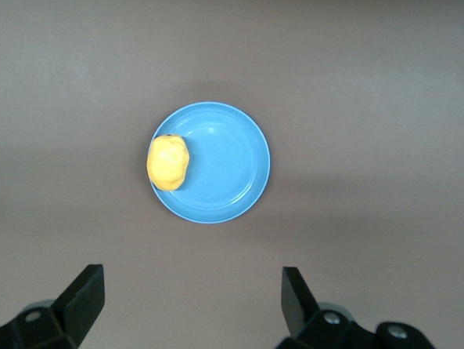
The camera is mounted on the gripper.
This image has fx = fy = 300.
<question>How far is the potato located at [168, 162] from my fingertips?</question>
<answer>Approx. 300 mm.</answer>
